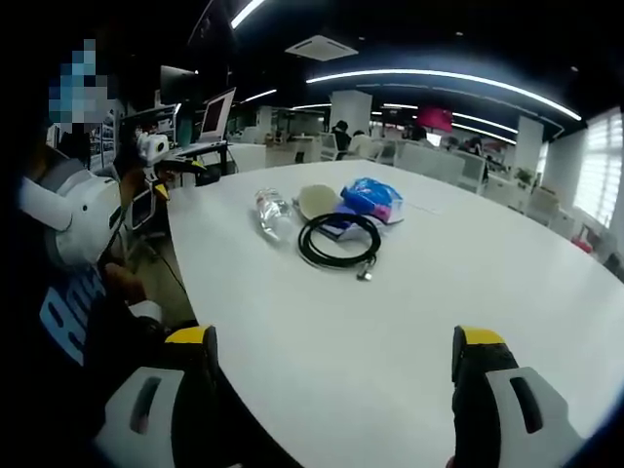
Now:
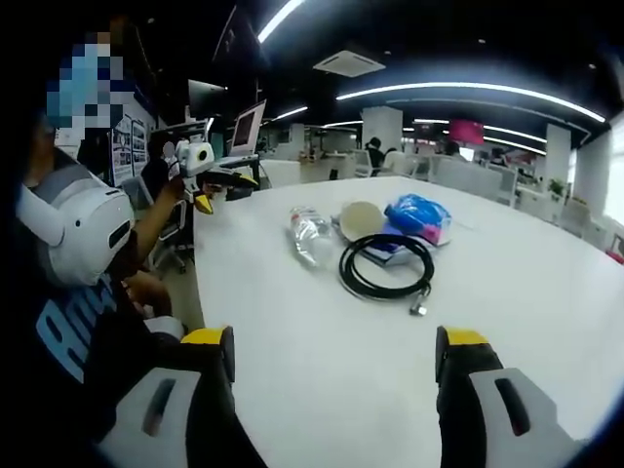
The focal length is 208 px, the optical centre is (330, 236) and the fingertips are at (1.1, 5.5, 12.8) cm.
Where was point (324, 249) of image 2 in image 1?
[285, 227]
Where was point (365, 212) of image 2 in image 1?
[322, 193]
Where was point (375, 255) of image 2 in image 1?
[330, 231]
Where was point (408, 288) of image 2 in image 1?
[356, 257]
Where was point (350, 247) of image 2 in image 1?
[308, 224]
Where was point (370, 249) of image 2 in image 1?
[326, 226]
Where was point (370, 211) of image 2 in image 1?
[327, 193]
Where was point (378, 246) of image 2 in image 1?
[333, 223]
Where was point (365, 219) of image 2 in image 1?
[322, 200]
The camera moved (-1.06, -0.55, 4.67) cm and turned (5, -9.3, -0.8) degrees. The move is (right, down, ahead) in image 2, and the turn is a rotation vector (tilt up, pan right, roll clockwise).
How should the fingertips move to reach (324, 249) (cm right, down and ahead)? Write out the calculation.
Same point in image 1: (285, 227)
Lens distortion: small
Without the rotation = (285, 227) rotated by (-5, 9.3, 0.8) degrees = (319, 245)
Shift in x = 319 - 324 = -5 px, too small to triangulate
Depth by eye ≈ 27.5 cm
Right of the camera = (x - centre x) × depth / focal length = (324 - 330) × 27.5 / 208 = -0.8 cm
Down from the camera = (y - centre y) × depth / focal length = (249 - 236) × 27.5 / 208 = 1.7 cm
Offset = (right, down, depth) - fingertips = (-0.8, 1.7, 27.5) - (1.1, 5.5, 12.8) = (-1.9, -3.8, 14.7) cm
If I closed now, would that point be between the fingertips? no
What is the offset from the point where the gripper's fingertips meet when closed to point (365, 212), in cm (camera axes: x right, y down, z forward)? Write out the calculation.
Same point in image 1: (322, 193)
Lens distortion: small
Without the rotation = (322, 193) rotated by (-5, 9.3, 0.8) degrees = (356, 212)
Shift in x = 356 - 365 = -9 px, too small to triangulate
Depth by eye ≈ 32.5 cm
Right of the camera ≈ 5.5 cm
Down from the camera ≈ -3.9 cm
Offset = (right, down, depth) - fingertips = (5.5, -3.9, 32.5) - (1.1, 5.5, 12.8) = (4.4, -9.4, 19.7) cm
If I closed now, would that point be between the fingertips? no
